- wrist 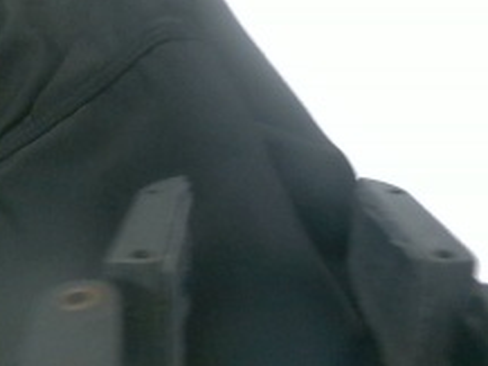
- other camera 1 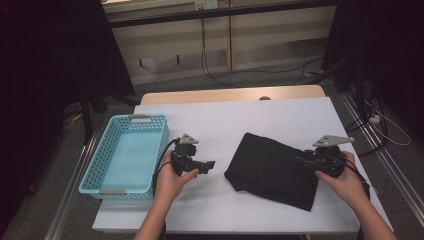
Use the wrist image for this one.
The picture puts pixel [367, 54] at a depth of 18.5 centimetres.
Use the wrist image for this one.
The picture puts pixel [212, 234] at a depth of 12.1 centimetres.
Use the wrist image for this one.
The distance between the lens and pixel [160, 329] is 7.2 centimetres.
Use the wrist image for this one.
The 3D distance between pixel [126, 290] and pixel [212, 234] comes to 5.0 centimetres.
